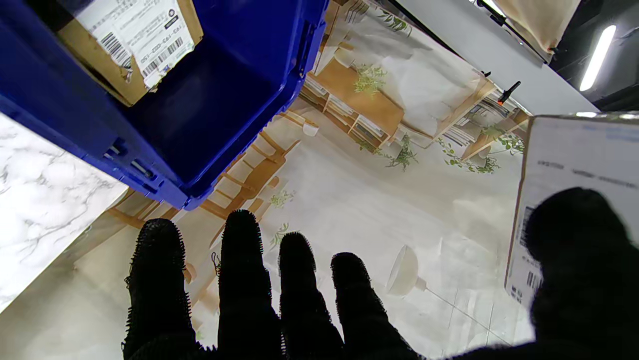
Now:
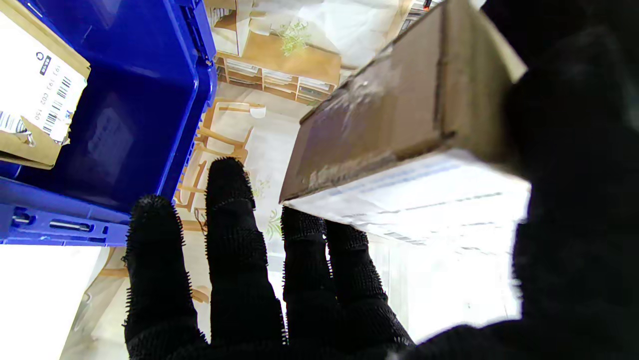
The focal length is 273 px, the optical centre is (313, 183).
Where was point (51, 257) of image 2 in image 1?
[84, 180]
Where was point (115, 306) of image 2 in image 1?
[106, 247]
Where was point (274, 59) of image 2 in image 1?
[344, 90]
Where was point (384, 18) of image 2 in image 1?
[458, 95]
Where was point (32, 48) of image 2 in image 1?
[169, 4]
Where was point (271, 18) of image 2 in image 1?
[356, 54]
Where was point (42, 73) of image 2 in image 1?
[165, 27]
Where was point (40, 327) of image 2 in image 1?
[42, 237]
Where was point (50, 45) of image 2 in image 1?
[183, 7]
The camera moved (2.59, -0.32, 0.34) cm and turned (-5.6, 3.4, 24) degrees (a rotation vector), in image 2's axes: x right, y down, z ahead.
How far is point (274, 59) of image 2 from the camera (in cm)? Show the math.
In image 1: (344, 90)
Lens distortion: small
With the camera's turn undone = (344, 90) rotated by (5.6, -3.4, -24) degrees = (281, 58)
Disparity in x = 281 - 274 = 7 px, too small to triangulate
Depth by eye ≈ 96.1 cm
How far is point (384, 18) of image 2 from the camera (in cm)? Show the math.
In image 1: (458, 95)
Lens distortion: small
With the camera's turn undone = (458, 95) rotated by (5.6, -3.4, -24) degrees = (390, 18)
Disparity in x = 390 - 384 = 6 px, too small to triangulate
Depth by eye ≈ 106.5 cm
